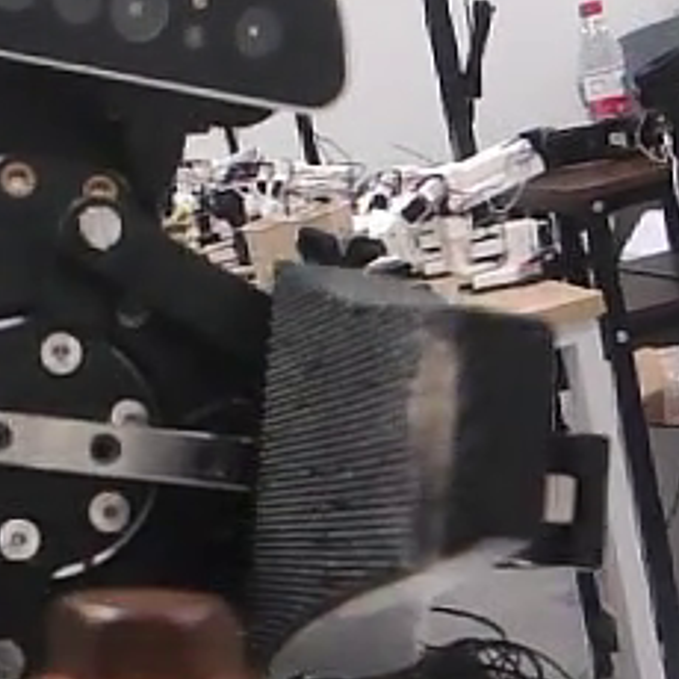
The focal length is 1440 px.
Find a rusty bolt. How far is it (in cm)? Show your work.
Position in the image: (134, 656)
Edge pixels: (44, 654), (245, 663)
Size in pixels = √((245 − 44)² + (663 − 654)²) = 201 px
Physical size ≈ 1.6 cm
Depth = focal length × physical size / size in pixels = 1440 × 1.6 / 201 = 11.5 cm
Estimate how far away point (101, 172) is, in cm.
21.5
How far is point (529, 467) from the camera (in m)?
0.149
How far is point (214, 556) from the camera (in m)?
0.212
